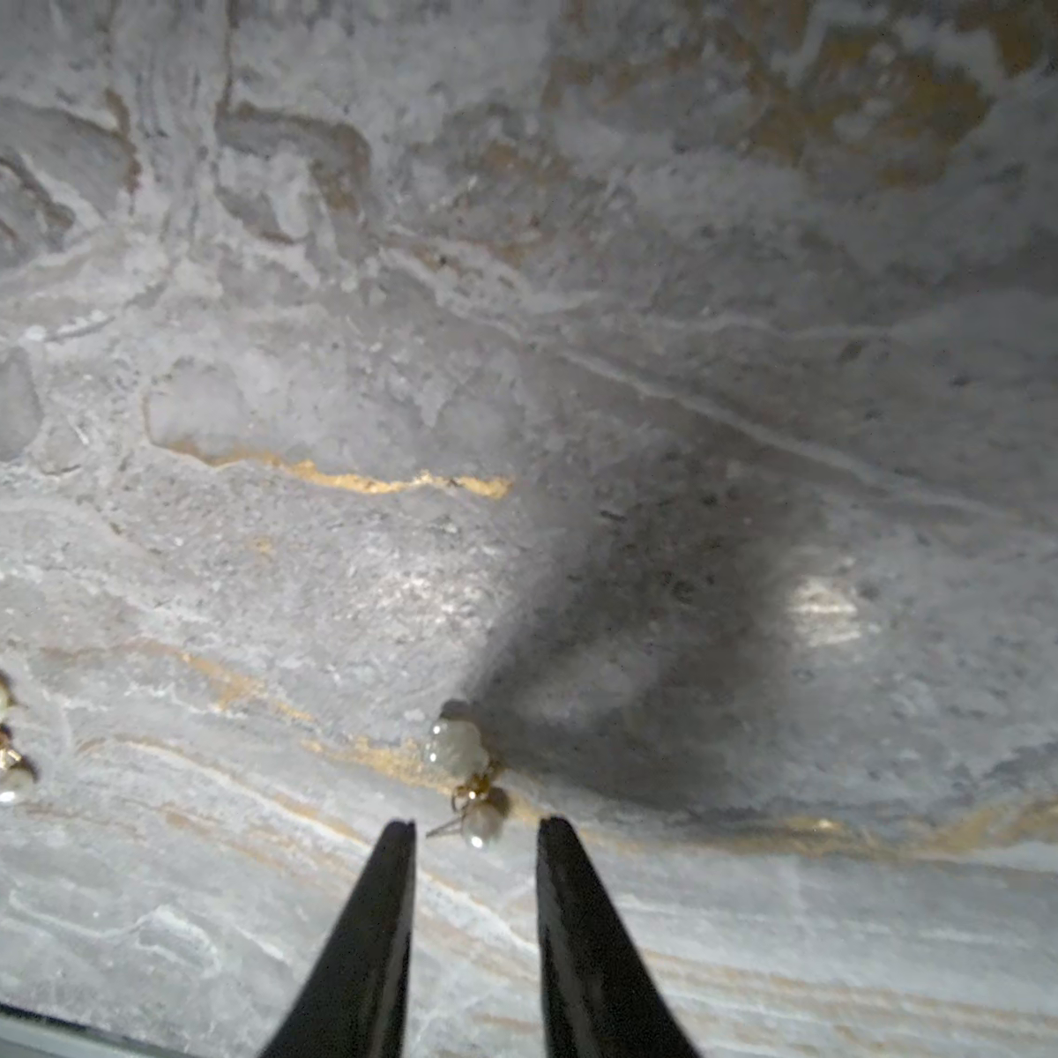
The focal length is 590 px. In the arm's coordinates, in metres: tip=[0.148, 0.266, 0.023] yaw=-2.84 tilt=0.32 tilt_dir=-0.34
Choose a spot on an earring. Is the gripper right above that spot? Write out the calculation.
Earring: pixel (458, 742)
Going straight down, the gripper lands at: (511, 777)
Error right in the image ≈ -0.010 m
Error up in the image ≈ 0.005 m
Image right, in the arm's axes = (cos(yaw), sin(yaw)) = (cos(-2.84), sin(-2.84)) = (-0.955, -0.297)
Image up, in the arm's axes = (-sin(yaw), cos(yaw)) = (0.297, -0.955)
Move = error right × image right + error up × image up = -0.010 × (-0.955, -0.297) + 0.005 × (0.297, -0.955) = (0.011, -0.002) m
New position = tip + move = (0.148, 0.266) + (0.011, -0.002) = (0.159, 0.264) m
Length of the move = √(0.011² + (-0.002)²) = 0.011 m
Lined up (within 0.02 m)? 0.011 < 0.02, so yes
